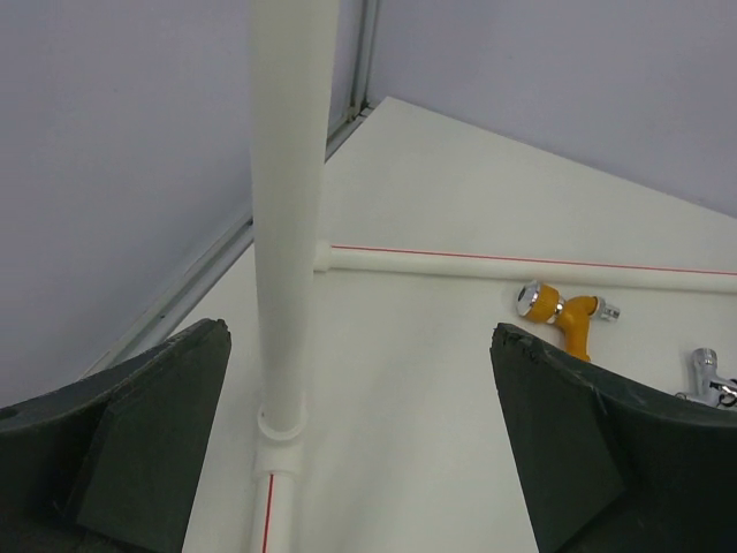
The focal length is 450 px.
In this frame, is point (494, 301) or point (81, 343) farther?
point (494, 301)

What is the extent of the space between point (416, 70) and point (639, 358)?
0.501m

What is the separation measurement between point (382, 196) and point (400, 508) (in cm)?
34.9

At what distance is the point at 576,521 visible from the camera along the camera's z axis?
0.091 m

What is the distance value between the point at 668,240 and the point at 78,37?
25.43 inches

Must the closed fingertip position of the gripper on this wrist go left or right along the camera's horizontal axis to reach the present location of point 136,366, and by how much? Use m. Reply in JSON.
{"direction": "left", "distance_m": 0.049}

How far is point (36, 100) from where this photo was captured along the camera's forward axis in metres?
0.276

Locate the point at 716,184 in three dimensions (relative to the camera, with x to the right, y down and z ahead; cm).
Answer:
(47.9, -13.0, 61.7)

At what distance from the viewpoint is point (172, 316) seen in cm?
45.3

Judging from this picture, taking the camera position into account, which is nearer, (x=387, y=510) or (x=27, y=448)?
(x=27, y=448)

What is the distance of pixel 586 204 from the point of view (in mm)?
600

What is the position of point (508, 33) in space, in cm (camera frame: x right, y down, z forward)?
(18.5, -32.6, 59.7)

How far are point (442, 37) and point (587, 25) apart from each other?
0.187 m

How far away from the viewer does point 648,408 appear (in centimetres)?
7.6

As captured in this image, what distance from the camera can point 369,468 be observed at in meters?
0.341

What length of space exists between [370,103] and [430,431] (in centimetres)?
56.3

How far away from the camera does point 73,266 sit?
35.4cm

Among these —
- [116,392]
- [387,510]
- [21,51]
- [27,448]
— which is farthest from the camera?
[387,510]

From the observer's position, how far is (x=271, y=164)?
0.581 ft

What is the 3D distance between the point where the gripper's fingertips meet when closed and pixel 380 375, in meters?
0.254

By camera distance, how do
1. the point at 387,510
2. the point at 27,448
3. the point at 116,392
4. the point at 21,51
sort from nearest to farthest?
the point at 27,448 → the point at 116,392 → the point at 21,51 → the point at 387,510

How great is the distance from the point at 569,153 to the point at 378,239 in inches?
14.39

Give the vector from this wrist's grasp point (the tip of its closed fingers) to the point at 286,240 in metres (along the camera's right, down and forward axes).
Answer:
(-0.035, -0.036, 0.058)

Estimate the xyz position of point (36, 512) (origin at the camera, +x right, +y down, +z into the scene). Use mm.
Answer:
(-48, 34, 64)

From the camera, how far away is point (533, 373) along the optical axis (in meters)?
0.113

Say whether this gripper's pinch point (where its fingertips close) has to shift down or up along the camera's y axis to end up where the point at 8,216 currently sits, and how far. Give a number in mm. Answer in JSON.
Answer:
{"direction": "up", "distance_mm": 59}

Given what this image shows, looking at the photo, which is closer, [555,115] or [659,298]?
[659,298]
